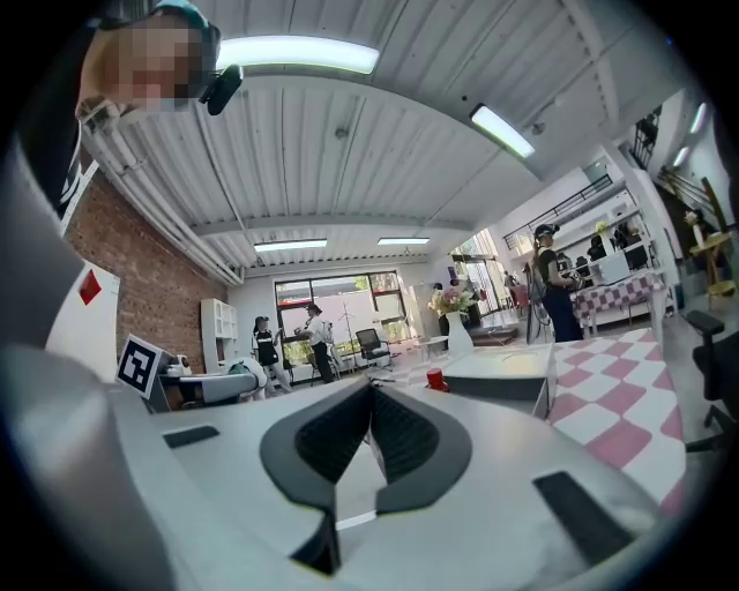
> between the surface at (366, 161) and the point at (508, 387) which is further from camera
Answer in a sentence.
In this photo, of the surface at (366, 161) and the point at (508, 387), the more distant one is the surface at (366, 161).
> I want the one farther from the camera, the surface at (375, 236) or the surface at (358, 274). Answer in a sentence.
Ranking the surface at (375, 236) and the surface at (358, 274) by depth, the farther comes out as the surface at (358, 274).
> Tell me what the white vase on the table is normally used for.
It is used for holding and displaying flowers.
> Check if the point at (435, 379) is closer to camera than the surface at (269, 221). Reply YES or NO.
YES.
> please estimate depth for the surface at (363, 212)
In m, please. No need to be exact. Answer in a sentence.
From the look of it, the surface at (363, 212) is 2.9 meters from the camera.
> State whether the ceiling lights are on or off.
They are on.
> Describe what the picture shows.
A fisheye view from a gripper shows a bright, open room with a brick wall, a checkered tablecloth, a vase of flowers and several people standing around.
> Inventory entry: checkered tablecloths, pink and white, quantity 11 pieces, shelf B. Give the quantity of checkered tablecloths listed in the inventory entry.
11 pieces
